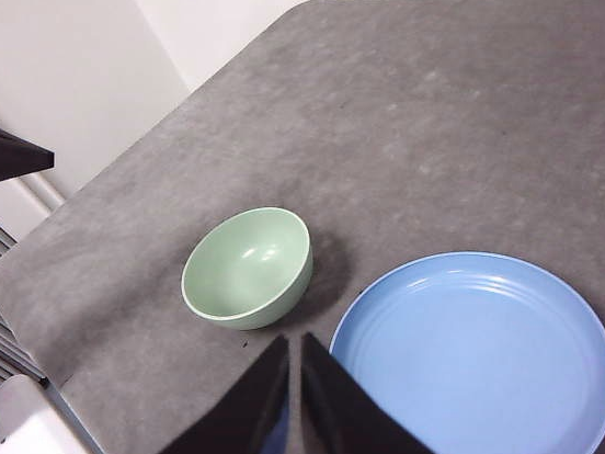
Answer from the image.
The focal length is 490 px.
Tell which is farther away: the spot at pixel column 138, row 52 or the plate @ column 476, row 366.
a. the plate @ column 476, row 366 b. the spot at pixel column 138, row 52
b. the spot at pixel column 138, row 52
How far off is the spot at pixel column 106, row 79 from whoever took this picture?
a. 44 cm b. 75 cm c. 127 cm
c. 127 cm
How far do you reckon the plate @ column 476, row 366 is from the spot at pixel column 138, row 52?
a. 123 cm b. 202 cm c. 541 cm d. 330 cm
a. 123 cm
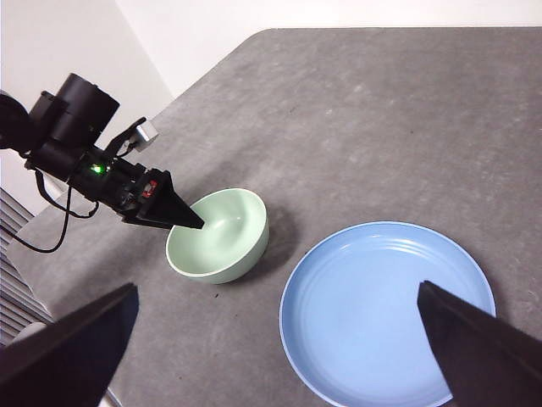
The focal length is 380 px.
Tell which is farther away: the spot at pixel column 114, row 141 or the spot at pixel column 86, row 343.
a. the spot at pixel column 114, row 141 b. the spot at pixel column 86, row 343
a. the spot at pixel column 114, row 141
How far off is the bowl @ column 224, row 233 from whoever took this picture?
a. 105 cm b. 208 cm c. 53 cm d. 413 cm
c. 53 cm
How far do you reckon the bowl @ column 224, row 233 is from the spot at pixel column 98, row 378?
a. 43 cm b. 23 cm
a. 43 cm
